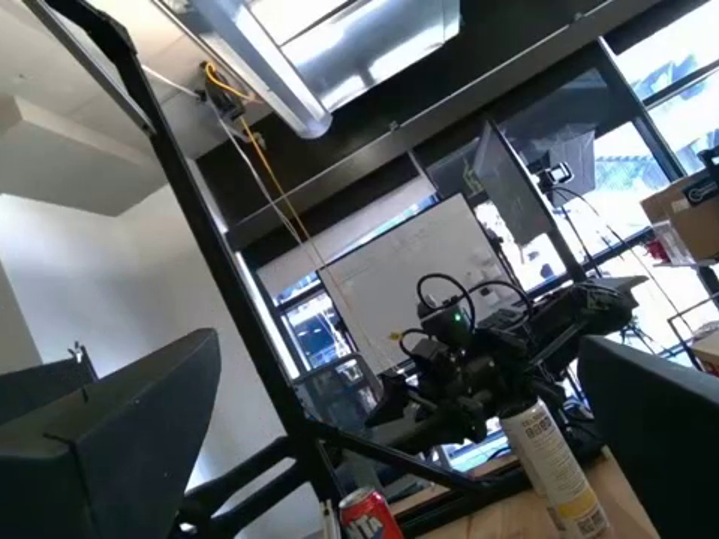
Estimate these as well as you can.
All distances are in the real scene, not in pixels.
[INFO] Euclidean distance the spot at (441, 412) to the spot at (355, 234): 2760 mm
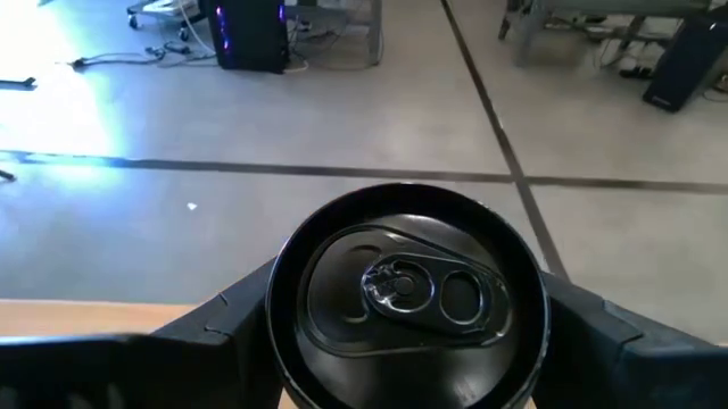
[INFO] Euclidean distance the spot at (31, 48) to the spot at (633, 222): 4047 mm
